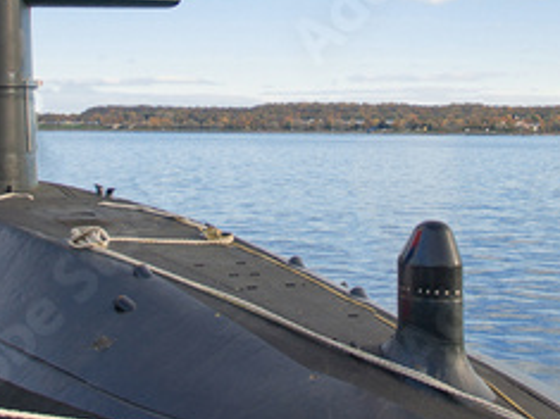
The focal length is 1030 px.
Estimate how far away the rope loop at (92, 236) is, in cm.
861.7
